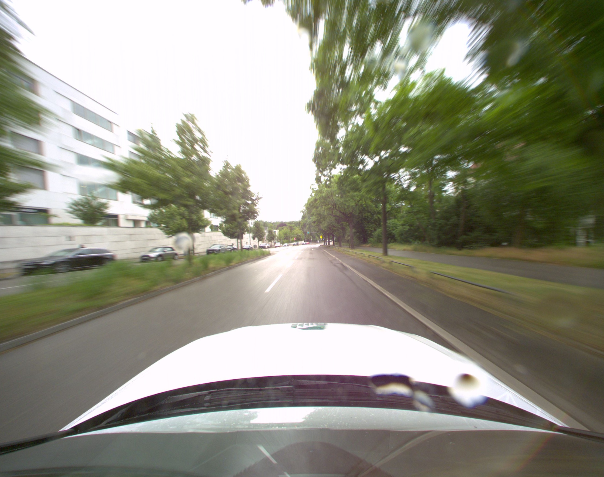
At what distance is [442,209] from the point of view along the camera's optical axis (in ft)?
59.7

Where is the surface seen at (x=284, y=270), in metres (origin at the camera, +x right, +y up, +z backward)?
(-1.13, -1.71, -11.68)

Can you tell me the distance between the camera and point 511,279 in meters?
6.10

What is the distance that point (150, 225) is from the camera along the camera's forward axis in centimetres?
3743

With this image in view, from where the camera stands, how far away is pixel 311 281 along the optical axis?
835 cm

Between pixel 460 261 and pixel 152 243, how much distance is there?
34.6 m

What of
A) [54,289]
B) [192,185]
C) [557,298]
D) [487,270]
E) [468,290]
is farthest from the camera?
[192,185]

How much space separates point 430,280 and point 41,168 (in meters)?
10.00

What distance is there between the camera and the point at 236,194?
41.1ft

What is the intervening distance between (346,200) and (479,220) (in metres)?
11.3

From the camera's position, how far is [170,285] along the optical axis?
7525 millimetres

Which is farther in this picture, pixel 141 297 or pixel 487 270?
pixel 487 270

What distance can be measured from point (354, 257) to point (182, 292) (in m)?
13.4

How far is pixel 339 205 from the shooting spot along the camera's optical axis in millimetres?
25642

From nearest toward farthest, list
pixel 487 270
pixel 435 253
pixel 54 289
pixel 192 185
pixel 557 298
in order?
pixel 557 298
pixel 54 289
pixel 487 270
pixel 192 185
pixel 435 253

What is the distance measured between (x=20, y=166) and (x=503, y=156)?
956 centimetres

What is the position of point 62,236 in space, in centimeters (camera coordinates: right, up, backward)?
(-2121, 4, -1968)

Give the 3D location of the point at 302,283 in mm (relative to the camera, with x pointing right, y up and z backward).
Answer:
(-123, -1612, -7974)

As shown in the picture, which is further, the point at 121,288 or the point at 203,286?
the point at 203,286

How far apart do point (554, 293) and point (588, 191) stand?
27.7 feet

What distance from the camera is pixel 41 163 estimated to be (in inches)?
189

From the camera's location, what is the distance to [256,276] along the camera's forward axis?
9.85 m

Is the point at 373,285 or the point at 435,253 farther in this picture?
the point at 435,253
